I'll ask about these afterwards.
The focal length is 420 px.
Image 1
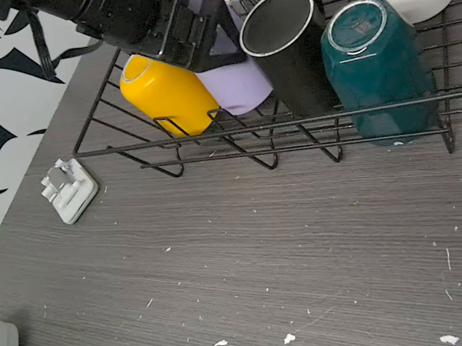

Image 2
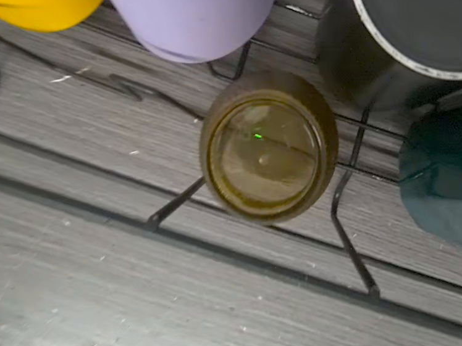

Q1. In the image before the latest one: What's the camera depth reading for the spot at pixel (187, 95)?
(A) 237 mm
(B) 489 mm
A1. B

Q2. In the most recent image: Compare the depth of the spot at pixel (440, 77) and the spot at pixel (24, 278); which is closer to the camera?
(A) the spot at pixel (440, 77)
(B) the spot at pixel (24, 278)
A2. A

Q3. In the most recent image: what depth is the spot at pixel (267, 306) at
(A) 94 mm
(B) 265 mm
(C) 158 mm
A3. B

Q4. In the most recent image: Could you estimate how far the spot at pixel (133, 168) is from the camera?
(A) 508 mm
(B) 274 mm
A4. B

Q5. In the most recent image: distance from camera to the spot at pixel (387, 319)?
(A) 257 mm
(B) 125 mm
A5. A

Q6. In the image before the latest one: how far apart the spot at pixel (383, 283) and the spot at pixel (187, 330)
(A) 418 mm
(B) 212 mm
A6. B

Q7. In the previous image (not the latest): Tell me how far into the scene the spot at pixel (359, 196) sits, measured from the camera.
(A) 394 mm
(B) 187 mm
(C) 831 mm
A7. A

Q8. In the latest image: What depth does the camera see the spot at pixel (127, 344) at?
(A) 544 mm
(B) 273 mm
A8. B

